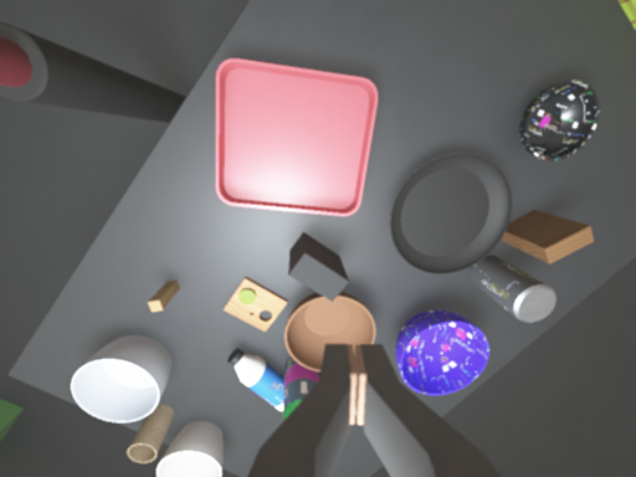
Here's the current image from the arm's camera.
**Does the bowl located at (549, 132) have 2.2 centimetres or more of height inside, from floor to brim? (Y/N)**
Y

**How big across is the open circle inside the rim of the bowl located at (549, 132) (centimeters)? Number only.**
10.3

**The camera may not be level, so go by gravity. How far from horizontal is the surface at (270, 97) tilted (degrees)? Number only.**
0

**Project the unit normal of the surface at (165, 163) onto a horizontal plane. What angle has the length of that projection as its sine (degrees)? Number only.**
0

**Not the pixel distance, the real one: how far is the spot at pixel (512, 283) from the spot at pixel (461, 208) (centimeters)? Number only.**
14.4

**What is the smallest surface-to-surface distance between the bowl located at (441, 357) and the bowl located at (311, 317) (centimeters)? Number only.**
4.6

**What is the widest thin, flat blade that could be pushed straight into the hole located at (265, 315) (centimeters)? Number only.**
2.5

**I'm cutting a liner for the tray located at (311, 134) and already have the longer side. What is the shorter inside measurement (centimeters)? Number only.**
18.7

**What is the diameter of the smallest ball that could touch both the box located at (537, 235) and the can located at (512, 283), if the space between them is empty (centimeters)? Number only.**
3.0

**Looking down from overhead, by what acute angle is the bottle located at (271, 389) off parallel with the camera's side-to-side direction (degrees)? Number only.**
49

